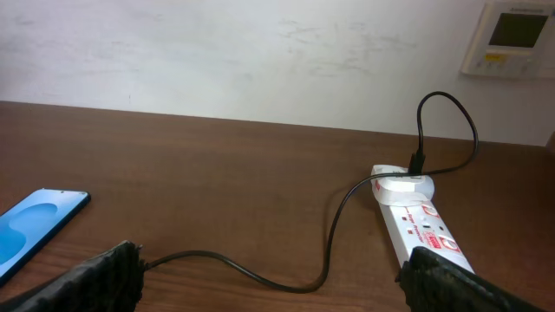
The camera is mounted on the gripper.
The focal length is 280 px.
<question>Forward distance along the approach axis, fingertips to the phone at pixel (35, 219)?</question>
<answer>About 7.3 in.</answer>
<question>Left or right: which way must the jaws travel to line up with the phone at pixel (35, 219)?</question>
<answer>Left.</answer>
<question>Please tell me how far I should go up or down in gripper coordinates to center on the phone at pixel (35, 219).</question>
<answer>Down by 5.1 in.</answer>
